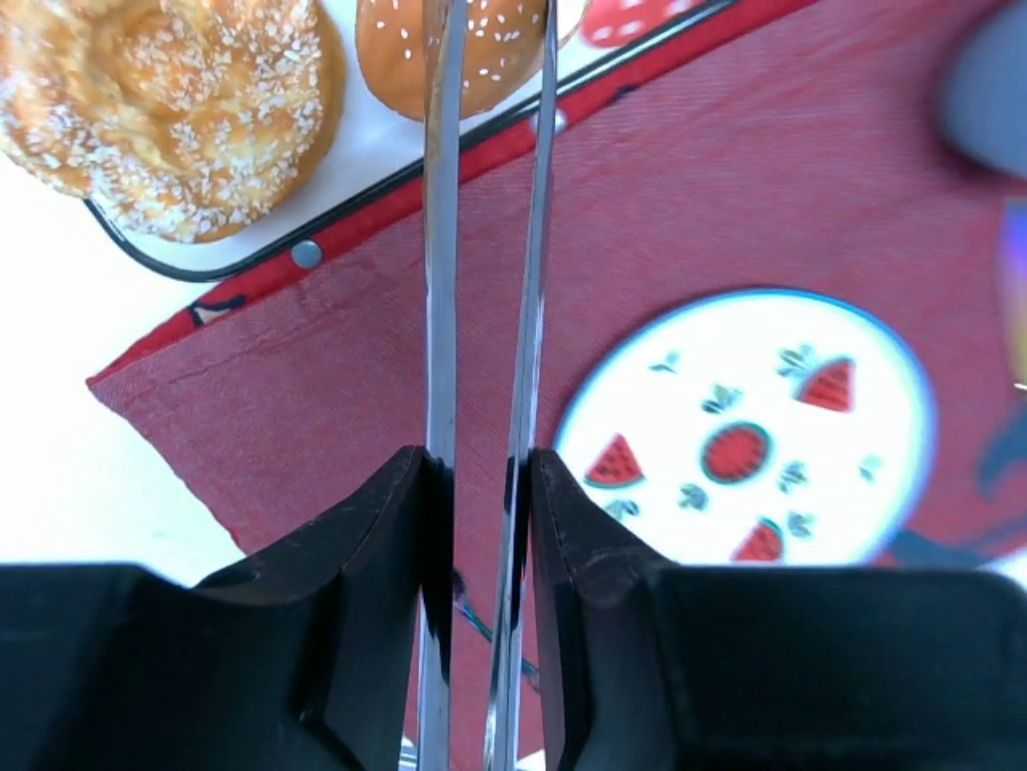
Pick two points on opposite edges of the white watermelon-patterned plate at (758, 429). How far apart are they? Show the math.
True span ≈ 20.9 cm
Edges: (562, 427), (934, 427)
Span in pixels = 934 − 562 = 372 px
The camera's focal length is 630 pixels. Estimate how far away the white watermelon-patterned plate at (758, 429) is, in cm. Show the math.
Depth = focal length × true span ÷ span in pixels = 630 × 20.9 ÷ 372 = 35.4 cm
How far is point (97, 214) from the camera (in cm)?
28.0
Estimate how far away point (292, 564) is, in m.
0.080
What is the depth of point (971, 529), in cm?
38.1
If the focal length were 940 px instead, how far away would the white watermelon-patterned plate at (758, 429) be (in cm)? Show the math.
Depth = focal length × true span ÷ span in pixels = 940 × 20.9 ÷ 372 = 52.8 cm
